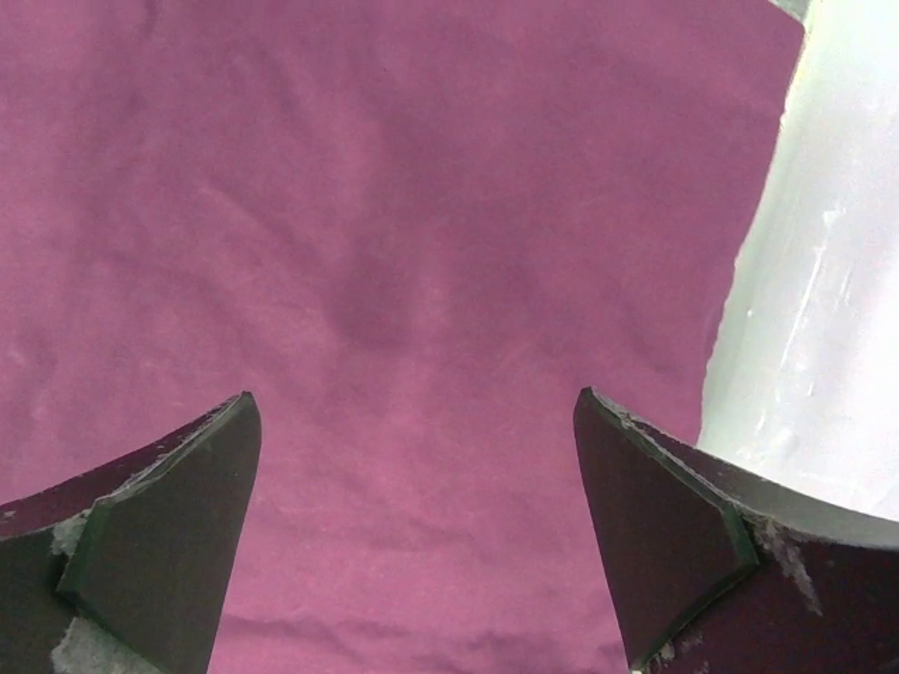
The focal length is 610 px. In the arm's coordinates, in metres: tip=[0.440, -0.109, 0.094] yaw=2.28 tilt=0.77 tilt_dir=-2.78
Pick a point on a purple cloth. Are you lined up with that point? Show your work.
Purple cloth: pixel (382, 211)
Spot straight below the gripper: (349, 348)
Offset right in the image ~ 0.013 m
Offset up in the image ~ 0.050 m
Image right, in the arm's axes = (cos(yaw), sin(yaw)) = (cos(2.28), sin(2.28)) = (-0.651, 0.759)
Image up, in the arm's axes = (-sin(yaw), cos(yaw)) = (-0.759, -0.651)
Move = offset right * image right + offset up * image up = 0.013 * (-0.651, 0.759) + 0.050 * (-0.759, -0.651) = (-0.046, -0.023) m
Goal = tip + move = (0.440, -0.109) + (-0.046, -0.023) = (0.394, -0.132) m
Length of the move = sqrt((-0.046)**2 + (-0.023)**2) = 0.051 m
Lined up (within 0.02 m)? 0.051 >= 0.02, so no
